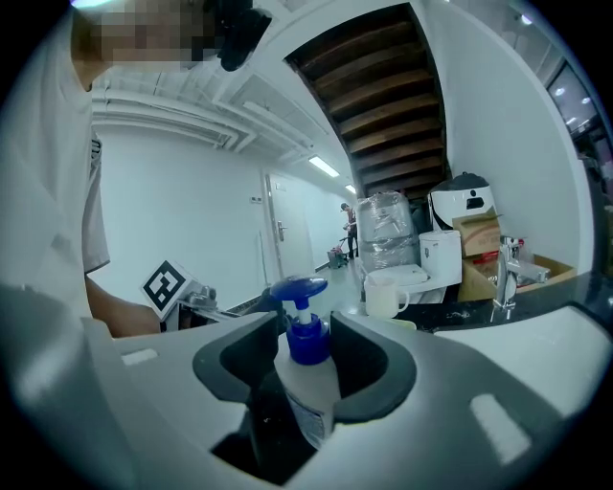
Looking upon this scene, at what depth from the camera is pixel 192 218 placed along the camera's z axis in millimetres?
1350

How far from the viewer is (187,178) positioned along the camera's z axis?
1.31 m

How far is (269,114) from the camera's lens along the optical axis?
1354mm

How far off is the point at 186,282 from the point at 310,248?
2.86 meters

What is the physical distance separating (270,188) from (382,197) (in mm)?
1739

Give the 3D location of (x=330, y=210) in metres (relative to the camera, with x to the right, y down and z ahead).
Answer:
(0.771, -0.884, 3.995)

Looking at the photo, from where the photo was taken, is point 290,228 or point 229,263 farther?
point 290,228

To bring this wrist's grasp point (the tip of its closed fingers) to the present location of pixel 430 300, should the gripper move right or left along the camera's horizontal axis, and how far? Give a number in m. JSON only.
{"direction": "right", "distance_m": 0.917}

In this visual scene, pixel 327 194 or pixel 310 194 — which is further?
pixel 327 194

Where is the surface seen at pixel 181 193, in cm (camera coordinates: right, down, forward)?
(-132.8, -51.9, 126.2)

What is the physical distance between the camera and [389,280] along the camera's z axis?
1.125 feet

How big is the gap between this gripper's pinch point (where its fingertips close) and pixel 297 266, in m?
2.51

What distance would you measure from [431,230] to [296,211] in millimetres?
2179

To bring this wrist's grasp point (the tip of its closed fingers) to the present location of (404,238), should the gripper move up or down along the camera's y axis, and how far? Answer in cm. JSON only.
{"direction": "up", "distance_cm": 7.5}

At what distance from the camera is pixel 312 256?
300.7 cm

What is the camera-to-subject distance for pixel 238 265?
1732 millimetres

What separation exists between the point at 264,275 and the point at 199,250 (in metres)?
0.94

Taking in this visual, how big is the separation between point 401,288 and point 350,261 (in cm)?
268.4

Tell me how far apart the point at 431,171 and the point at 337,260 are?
2.37m

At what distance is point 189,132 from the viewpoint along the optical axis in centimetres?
117.8

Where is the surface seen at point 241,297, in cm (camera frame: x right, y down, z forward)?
(-78.5, 71.2, 169.8)

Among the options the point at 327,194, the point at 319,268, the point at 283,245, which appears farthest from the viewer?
the point at 327,194

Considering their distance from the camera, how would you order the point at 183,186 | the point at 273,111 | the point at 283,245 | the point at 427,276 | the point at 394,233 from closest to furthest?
the point at 427,276
the point at 394,233
the point at 183,186
the point at 273,111
the point at 283,245

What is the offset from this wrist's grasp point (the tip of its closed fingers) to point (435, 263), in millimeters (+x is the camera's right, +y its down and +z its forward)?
(833, 87, 613)

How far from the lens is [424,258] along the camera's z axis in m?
0.87

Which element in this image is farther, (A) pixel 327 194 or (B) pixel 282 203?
(A) pixel 327 194

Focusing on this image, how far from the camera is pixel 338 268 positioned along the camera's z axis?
3.06 metres
